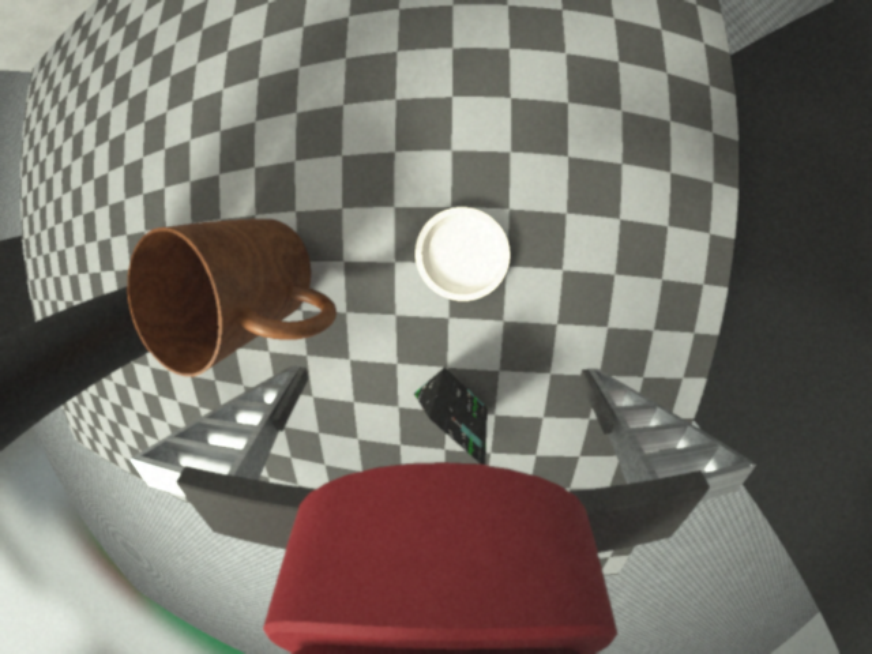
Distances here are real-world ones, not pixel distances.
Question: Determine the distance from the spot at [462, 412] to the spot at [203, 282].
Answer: 21 centimetres

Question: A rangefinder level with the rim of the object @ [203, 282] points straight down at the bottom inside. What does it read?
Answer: 10 centimetres

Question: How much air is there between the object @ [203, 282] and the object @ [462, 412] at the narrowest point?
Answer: 7 centimetres

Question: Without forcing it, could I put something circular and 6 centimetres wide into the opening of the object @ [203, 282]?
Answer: yep

